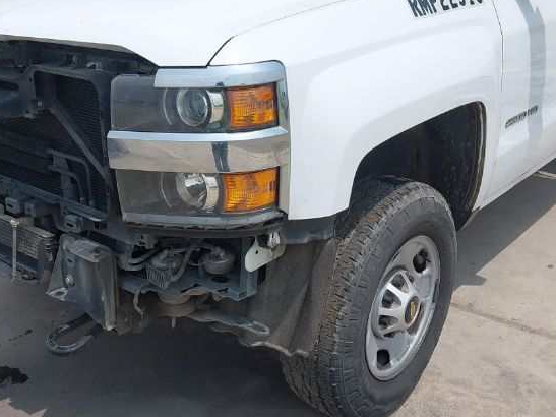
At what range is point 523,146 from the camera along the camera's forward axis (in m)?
3.41

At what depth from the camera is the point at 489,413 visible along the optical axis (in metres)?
2.86

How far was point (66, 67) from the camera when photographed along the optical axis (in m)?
2.19

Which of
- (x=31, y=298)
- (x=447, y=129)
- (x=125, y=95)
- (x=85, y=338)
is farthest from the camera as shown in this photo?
(x=31, y=298)

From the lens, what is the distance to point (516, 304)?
3.67 meters

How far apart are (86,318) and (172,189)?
2.65 feet

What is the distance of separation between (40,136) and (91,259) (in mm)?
548

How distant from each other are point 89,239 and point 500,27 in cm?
182

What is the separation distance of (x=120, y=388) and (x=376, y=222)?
4.31 ft

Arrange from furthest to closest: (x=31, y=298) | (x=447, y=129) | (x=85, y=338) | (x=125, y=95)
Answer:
(x=31, y=298)
(x=447, y=129)
(x=85, y=338)
(x=125, y=95)

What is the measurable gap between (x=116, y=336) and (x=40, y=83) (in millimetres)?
1434

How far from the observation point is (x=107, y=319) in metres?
2.27

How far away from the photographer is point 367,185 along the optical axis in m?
2.57

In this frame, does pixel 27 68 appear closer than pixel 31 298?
Yes

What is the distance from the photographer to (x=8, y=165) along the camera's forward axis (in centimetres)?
266

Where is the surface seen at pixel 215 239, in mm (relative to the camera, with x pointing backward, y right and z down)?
(-2206, -187, 93)

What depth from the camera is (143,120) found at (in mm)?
1987

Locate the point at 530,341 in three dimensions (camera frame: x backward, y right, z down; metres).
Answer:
(-3.35, 1.11, 0.58)

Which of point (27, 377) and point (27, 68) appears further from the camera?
point (27, 377)

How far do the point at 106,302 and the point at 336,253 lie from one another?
2.43 feet

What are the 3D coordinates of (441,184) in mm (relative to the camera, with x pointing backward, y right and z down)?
(-3197, 700, -105)

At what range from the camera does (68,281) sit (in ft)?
7.62

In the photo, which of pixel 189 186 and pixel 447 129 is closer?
pixel 189 186
